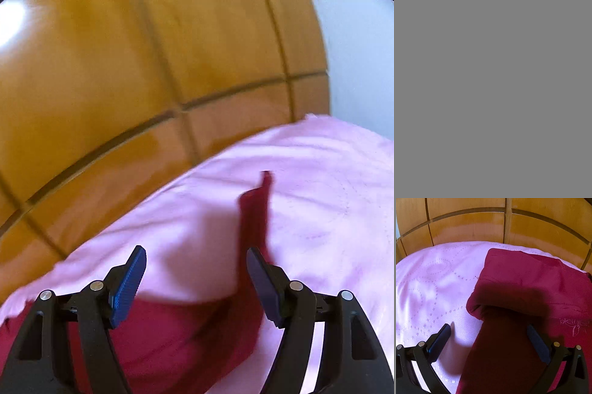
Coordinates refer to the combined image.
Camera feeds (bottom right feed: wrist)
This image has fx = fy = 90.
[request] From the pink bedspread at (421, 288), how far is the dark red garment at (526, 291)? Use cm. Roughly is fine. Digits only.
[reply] 20
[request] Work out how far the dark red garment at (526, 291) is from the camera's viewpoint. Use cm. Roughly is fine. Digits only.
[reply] 12
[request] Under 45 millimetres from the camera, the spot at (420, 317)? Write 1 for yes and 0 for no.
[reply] 0
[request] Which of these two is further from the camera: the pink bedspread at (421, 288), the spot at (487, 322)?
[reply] pink bedspread at (421, 288)
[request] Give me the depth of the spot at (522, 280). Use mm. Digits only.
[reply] 144
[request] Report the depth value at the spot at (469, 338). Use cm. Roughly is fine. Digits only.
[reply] 10
